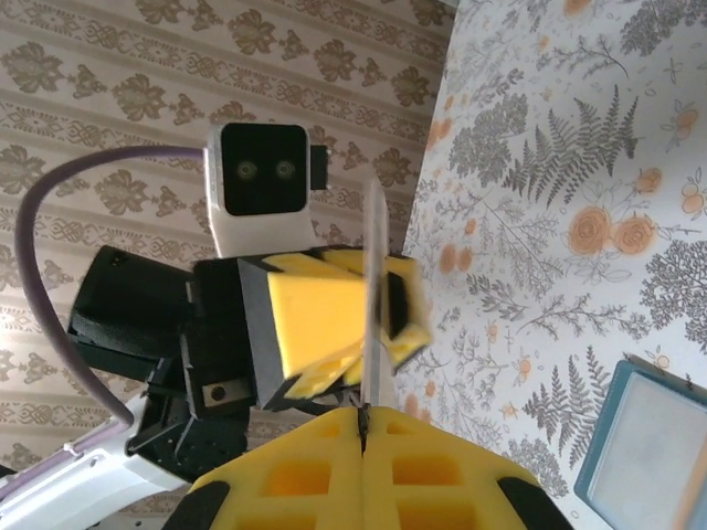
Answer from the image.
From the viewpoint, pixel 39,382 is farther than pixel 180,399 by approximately 34.3 centimeters.
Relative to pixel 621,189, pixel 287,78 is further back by 36.4 centimeters.
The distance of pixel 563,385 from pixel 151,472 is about 31.2 centimeters.
